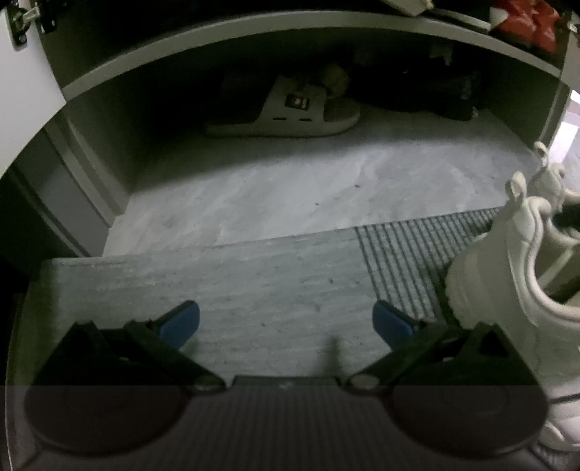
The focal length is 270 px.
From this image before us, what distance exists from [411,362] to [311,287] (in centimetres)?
13.8

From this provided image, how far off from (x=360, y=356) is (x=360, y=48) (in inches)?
22.92

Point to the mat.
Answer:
(406, 254)

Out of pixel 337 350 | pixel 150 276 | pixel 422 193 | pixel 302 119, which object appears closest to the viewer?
pixel 337 350

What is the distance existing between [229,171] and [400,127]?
27.8 cm

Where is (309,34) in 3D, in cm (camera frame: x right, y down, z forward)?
(4.3, -41.9, 42.3)

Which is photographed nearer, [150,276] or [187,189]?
[150,276]

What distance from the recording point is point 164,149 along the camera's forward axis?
42.4 cm

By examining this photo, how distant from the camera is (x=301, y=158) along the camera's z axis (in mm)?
355

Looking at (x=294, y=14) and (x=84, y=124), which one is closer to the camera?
(x=294, y=14)

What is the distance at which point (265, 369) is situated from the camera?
6.60 inches

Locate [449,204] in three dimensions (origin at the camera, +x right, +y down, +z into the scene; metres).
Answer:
(0.191, -0.044, 0.276)

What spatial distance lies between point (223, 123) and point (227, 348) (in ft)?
1.156

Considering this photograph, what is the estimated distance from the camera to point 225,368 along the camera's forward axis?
0.553ft

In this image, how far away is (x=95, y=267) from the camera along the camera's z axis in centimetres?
22.1

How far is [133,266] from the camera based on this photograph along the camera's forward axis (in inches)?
8.55

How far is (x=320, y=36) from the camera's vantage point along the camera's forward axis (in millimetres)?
430

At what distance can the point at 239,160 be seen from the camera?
369mm
